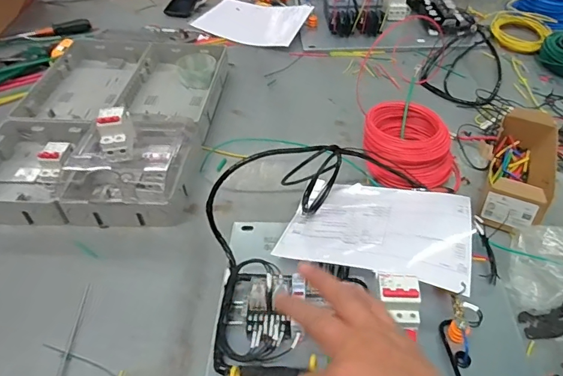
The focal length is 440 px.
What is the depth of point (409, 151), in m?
0.836
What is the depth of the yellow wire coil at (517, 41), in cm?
128.5
